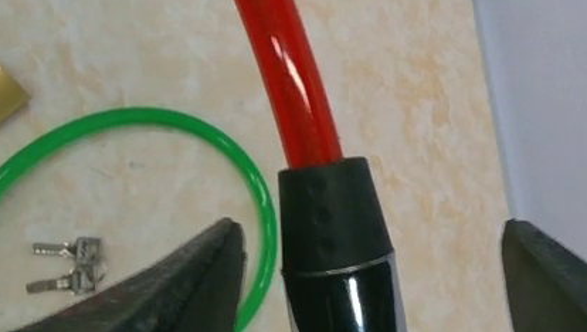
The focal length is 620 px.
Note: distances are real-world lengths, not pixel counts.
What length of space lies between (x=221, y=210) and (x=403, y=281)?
0.186 meters

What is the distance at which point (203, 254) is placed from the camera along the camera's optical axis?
4.77 inches

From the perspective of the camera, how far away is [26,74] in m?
0.435

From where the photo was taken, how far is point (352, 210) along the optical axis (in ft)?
0.379

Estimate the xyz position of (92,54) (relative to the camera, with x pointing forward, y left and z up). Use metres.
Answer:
(0.458, 0.139, 0.079)

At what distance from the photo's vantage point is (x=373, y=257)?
0.375 feet

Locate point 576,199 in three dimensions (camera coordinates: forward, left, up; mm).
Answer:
(612, -299, -36)

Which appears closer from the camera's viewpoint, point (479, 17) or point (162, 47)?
point (162, 47)

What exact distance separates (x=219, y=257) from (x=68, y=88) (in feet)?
1.159

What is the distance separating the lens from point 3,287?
40.6 cm

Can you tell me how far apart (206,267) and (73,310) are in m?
0.028

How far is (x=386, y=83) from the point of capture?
0.592 metres

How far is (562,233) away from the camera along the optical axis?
24.73 inches

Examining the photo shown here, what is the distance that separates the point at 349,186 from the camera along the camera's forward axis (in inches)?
4.60

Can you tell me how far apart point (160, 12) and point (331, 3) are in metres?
0.163

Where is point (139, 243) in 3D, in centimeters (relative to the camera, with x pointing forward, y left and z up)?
(45.1, 10.4, -5.3)

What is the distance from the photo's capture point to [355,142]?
559 mm

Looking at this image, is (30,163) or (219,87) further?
(219,87)

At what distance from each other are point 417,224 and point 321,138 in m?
0.476

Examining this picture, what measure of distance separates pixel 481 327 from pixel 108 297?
0.558 metres

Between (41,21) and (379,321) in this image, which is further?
(41,21)

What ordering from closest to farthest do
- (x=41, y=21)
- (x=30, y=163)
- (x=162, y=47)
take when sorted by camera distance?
(x=30, y=163)
(x=41, y=21)
(x=162, y=47)

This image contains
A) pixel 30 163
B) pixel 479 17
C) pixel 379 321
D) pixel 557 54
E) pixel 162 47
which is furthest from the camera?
pixel 479 17
